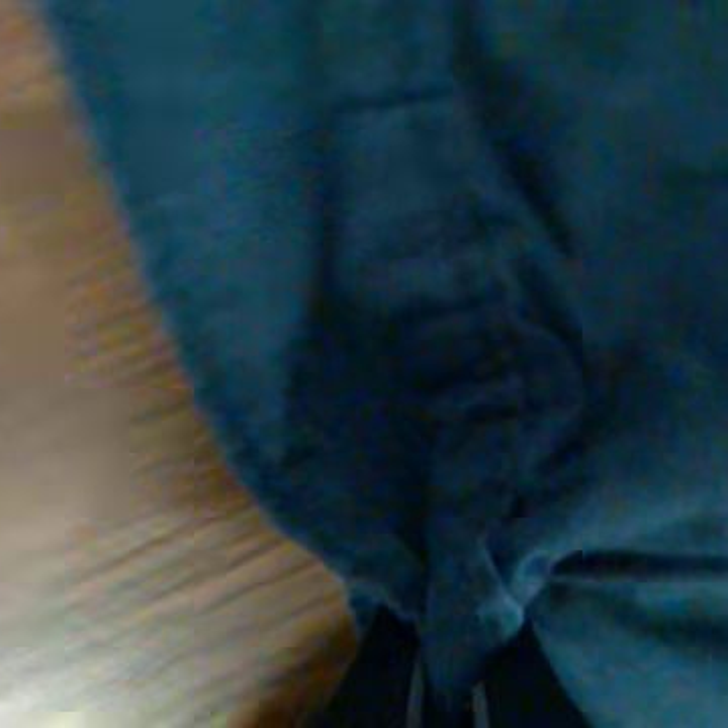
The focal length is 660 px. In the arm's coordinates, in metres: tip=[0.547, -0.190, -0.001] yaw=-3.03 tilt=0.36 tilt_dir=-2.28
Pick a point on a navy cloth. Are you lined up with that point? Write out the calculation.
Navy cloth: at (472, 464)
Spot straight below the gripper: (429, 556)
Offset right in the picture ≈ 0.009 m
Offset up in the picture ≈ 0.014 m
Picture right, in the arm's axes = (cos(yaw), sin(yaw)) = (cos(-3.03), sin(-3.03)) = (-0.994, -0.111)
Picture up, in the arm's axes = (-sin(yaw), cos(yaw)) = (0.111, -0.994)
Move = offset right × picture right + offset up × picture up = 0.009 × (-0.994, -0.111) + 0.014 × (0.111, -0.994) = (-0.007, -0.015) m
Goal = tip + move = (0.547, -0.190) + (-0.007, -0.015) = (0.540, -0.205) m
Distance to move = √((-0.007)² + (-0.015)²) = 0.017 m
Lined up (within 0.02 m)? 0.017 < 0.02, so yes
